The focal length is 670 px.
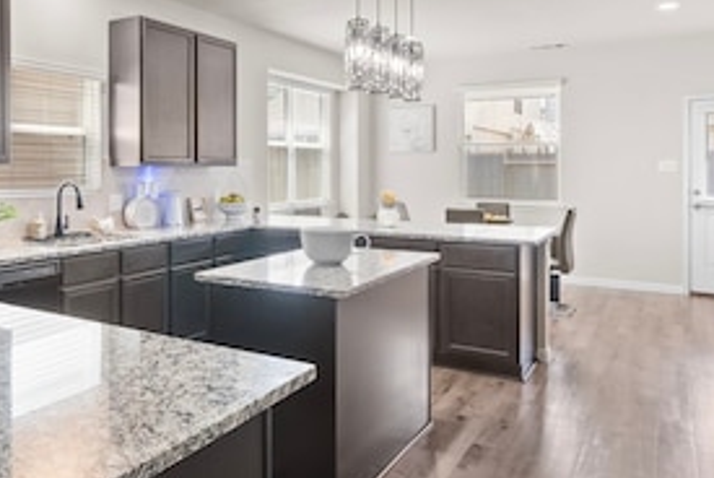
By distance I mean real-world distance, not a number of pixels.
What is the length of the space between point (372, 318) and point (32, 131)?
8.18ft

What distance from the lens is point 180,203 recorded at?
496 cm

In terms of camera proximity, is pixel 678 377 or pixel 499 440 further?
pixel 678 377

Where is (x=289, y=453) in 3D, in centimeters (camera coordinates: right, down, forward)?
(-29, 81, 269)

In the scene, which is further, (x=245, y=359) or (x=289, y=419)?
(x=289, y=419)

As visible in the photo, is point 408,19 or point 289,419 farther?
point 408,19

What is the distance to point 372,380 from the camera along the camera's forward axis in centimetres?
291

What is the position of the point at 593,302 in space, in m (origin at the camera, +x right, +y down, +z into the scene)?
(2.16, 0.55, 7.00)

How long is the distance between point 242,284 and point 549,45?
5786 mm

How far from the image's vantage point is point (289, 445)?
268 centimetres

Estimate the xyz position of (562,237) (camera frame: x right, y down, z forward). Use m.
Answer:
(1.68, -0.05, 6.18)

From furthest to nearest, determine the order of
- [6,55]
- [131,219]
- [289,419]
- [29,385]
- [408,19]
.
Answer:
[408,19] → [131,219] → [6,55] → [289,419] → [29,385]

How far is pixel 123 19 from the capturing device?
168 inches

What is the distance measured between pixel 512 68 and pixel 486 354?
4.42 meters

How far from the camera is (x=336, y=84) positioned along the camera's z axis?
25.0ft

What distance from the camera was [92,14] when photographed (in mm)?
4144

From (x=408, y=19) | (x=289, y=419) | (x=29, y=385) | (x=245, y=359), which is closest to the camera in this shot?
(x=29, y=385)

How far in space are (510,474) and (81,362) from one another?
2.25m

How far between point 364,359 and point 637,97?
225 inches

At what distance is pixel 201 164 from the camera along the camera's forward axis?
4.95 meters

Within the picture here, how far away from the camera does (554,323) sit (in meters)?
6.09

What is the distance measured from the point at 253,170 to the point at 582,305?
11.0 ft

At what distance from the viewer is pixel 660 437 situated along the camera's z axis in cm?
364
